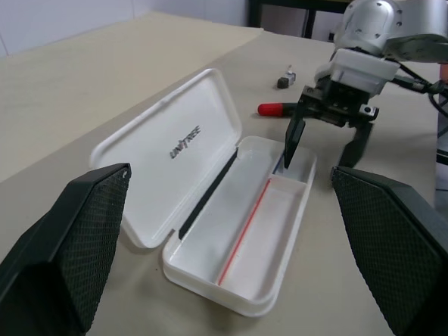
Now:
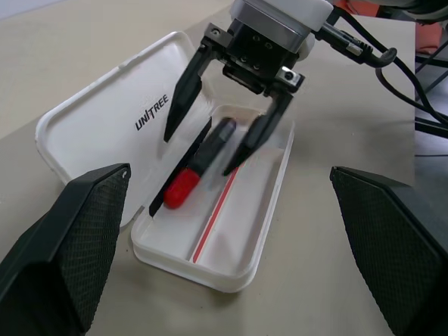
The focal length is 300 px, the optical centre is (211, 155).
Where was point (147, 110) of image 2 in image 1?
[181, 141]
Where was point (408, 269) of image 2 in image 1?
on the gripper
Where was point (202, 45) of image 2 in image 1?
moved
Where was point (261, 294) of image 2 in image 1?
[280, 320]
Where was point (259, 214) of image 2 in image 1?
[281, 244]
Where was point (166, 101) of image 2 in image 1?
[198, 131]
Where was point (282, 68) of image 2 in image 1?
moved
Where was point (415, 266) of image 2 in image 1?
on the gripper
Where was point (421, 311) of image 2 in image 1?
on the gripper
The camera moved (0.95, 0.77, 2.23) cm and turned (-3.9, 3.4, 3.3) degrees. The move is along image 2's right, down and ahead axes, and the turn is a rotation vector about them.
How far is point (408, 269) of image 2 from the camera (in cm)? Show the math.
Match in image 1: it moves with the camera, so can't triangulate
Depth ≈ 6.4 cm
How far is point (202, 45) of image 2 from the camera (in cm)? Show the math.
Match in image 1: it moved, so can't triangulate
Depth ≈ 22.3 cm
